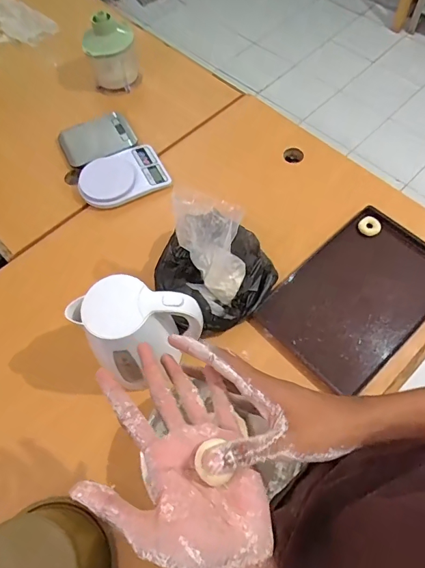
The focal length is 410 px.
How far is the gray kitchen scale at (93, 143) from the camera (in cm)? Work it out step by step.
Edges: (62, 152), (129, 125)
Actual span ≈ 17.9 cm
Apparent span = √((129 - 62)² + (152 - 125)²) = 72 px
Depth = focal length × actual span / apparent span = 410 × 17.9 / 72 = 101.9 cm
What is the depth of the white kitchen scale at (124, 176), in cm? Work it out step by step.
Edges: (79, 194), (161, 161)
Actual span ≈ 20.4 cm
Apparent span = √((161 - 79)² + (194 - 161)²) = 88 px
Depth = focal length × actual span / apparent span = 410 × 20.4 / 88 = 95.0 cm
